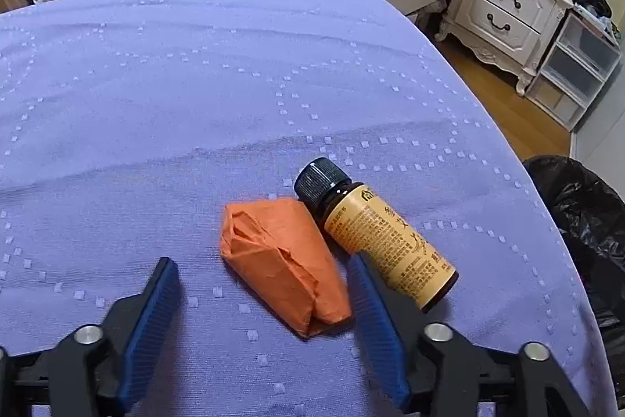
A gripper closing on the crumpled orange paper needs an opening of about 31 mm.
The physical length of the crumpled orange paper comes to roughly 53 mm.
Between the purple tablecloth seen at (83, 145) and the small bottle, the one more in the foreground is the small bottle.
Along the camera's viewing axis, the crumpled orange paper is 112 mm out.
